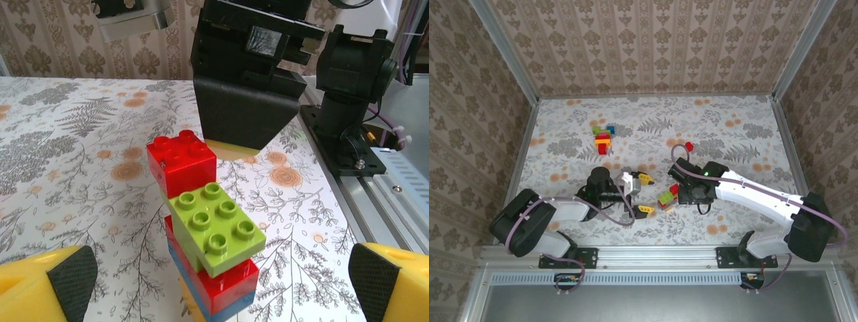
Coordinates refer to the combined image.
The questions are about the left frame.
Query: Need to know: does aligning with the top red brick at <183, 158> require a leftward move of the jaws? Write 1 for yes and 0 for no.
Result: 1
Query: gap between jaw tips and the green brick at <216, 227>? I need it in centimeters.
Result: That's about 3.9 centimeters.
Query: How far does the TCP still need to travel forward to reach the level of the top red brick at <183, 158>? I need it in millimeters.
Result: It's 63 millimeters.
